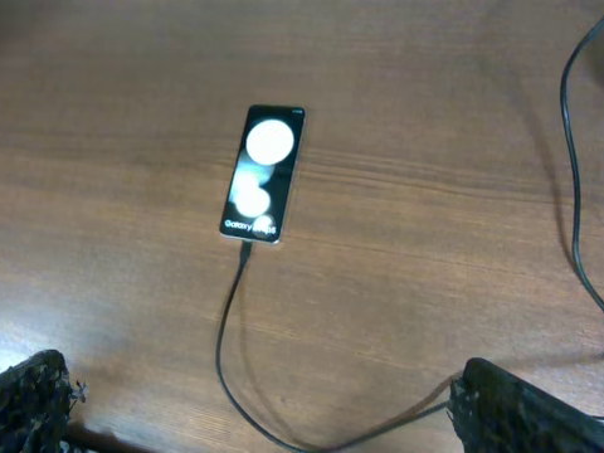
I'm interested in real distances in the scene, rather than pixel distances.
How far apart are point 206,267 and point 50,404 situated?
0.376m

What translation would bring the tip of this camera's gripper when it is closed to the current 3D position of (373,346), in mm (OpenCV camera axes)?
(77, 83, 313)

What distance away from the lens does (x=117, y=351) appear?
44.2cm

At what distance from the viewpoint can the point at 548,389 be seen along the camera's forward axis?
37.9 cm

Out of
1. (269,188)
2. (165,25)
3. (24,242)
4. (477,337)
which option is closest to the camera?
(477,337)

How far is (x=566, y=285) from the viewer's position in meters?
0.399

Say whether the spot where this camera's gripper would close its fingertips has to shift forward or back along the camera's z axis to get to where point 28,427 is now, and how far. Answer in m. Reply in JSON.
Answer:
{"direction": "back", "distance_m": 0.018}

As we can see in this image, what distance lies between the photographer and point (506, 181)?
0.432 m

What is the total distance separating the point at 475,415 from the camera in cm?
9.2

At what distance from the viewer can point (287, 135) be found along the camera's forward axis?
0.482m

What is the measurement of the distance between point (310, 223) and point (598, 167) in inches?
11.32

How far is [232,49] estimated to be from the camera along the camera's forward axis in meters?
0.536

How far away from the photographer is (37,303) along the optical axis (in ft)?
1.553

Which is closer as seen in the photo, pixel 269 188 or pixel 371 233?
pixel 371 233

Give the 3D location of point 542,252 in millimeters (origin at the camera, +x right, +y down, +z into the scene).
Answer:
(229, 25, 409)

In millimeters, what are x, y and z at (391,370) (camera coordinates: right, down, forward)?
(85, 138, 399)

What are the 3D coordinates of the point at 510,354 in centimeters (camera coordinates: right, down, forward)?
(19.0, 11.7, 39.0)

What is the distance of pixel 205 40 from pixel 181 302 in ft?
1.161

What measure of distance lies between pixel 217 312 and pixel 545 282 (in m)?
0.325

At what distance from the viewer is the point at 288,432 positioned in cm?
39.5

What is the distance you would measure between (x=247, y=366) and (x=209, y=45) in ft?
1.366

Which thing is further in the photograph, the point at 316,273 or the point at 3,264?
the point at 3,264

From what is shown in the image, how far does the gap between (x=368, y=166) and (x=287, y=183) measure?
9.1cm

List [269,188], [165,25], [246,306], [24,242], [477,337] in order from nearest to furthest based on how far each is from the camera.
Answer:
[477,337] → [246,306] → [269,188] → [24,242] → [165,25]

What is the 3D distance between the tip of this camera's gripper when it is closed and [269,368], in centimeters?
33.9

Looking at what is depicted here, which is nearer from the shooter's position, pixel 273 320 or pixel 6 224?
pixel 273 320

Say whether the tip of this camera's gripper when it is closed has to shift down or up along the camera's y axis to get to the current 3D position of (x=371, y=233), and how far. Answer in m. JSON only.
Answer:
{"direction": "up", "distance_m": 0.027}
